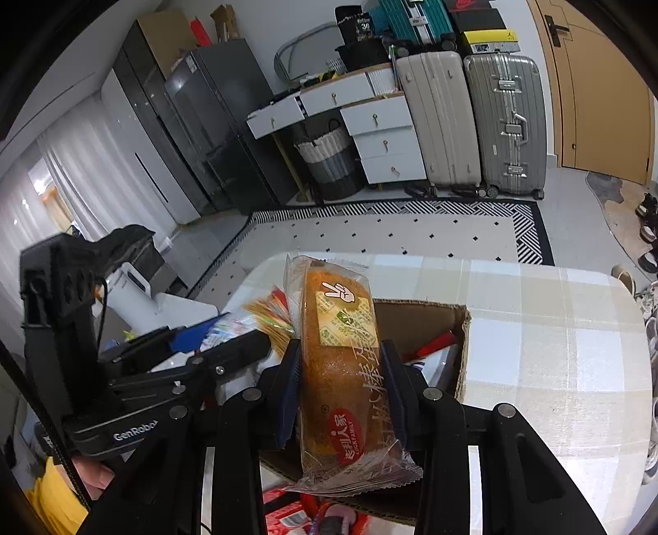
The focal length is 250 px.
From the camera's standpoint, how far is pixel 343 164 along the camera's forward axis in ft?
5.08

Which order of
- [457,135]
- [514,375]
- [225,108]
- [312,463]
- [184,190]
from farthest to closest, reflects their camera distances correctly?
[184,190] > [225,108] > [457,135] > [514,375] > [312,463]

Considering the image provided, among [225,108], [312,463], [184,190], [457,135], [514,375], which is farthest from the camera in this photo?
[184,190]

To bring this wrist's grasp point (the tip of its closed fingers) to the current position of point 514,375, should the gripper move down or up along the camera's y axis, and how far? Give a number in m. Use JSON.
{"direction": "down", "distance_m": 0.049}

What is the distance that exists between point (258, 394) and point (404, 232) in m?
1.27

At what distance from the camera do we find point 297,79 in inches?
56.68

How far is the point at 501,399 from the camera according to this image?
179 mm

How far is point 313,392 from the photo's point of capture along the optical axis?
0.10 metres

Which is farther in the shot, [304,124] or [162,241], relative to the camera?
[162,241]

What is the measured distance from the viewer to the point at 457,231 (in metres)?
1.13

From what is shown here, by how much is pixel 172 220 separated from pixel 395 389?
355.3 cm

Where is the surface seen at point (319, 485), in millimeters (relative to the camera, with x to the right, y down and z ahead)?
(-10, 91, 89)

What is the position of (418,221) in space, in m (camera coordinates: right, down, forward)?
(0.412, -0.342, 1.278)

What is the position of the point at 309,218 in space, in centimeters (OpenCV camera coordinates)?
(-21.7, -45.6, 168.3)

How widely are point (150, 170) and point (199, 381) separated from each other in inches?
135.16

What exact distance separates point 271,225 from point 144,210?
2052 millimetres

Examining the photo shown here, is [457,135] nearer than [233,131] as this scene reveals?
Yes

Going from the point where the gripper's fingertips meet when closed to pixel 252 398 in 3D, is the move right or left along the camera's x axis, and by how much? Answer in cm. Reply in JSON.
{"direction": "left", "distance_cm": 3.0}

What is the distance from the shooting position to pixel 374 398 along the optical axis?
0.323 ft

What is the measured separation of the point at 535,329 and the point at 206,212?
119.06 inches

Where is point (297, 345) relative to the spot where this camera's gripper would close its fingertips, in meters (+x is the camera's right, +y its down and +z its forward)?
(-0.021, -0.009, -0.017)

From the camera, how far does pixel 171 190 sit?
2.40 m

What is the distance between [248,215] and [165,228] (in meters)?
1.50

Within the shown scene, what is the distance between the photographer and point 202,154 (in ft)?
5.88

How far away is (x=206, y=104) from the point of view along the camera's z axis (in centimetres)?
136.0

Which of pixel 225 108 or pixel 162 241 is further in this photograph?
pixel 162 241

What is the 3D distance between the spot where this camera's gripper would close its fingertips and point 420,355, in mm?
78
